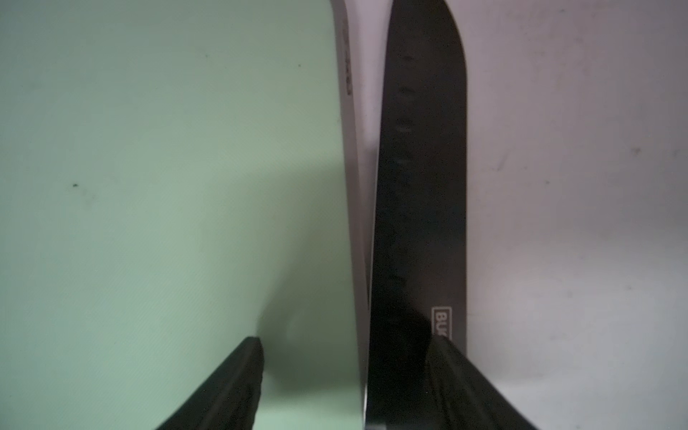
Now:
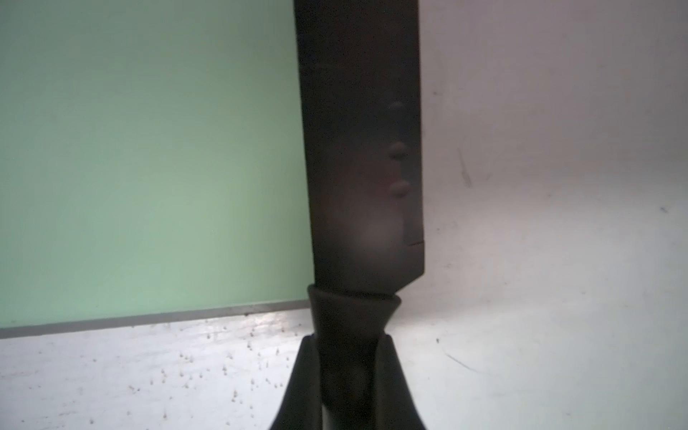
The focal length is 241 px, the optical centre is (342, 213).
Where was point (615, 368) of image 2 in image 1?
out of view
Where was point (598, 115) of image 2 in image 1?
[622, 339]
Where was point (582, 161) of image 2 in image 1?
[607, 388]
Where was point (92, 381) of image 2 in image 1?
out of view
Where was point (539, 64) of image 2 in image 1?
[550, 286]
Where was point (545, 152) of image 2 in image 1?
[563, 379]
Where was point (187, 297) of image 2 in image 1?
out of view
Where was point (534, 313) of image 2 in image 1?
out of view
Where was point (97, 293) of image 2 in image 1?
out of view
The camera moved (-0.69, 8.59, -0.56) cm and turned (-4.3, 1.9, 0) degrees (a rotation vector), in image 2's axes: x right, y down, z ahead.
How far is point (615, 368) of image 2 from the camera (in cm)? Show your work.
Same point in image 1: out of view, so can't triangulate
Depth: about 13.1 cm
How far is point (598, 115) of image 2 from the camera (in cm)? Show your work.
Same point in image 1: (622, 339)
Lens distortion: small, but non-square pixels can throw off triangulation
Depth: about 11.6 cm
